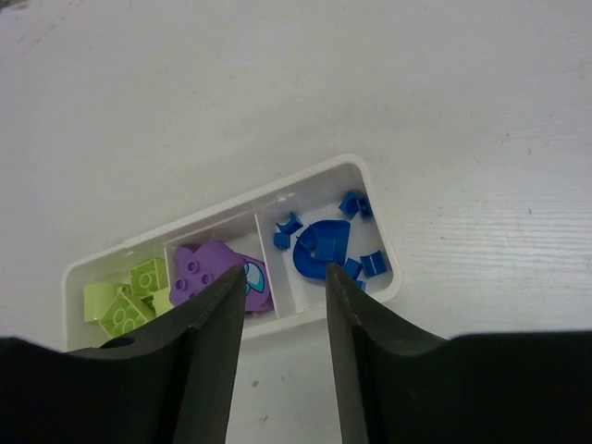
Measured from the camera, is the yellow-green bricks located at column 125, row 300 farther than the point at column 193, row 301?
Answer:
yes
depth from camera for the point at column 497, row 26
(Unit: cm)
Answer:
The point at column 497, row 26 sits about 28.8 centimeters away.
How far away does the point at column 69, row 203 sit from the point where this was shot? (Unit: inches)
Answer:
The camera is 16.6 inches from the point at column 69, row 203.
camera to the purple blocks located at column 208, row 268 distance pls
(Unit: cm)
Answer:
Its depth is about 26.4 centimeters.
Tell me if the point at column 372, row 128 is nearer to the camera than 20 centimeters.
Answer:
no
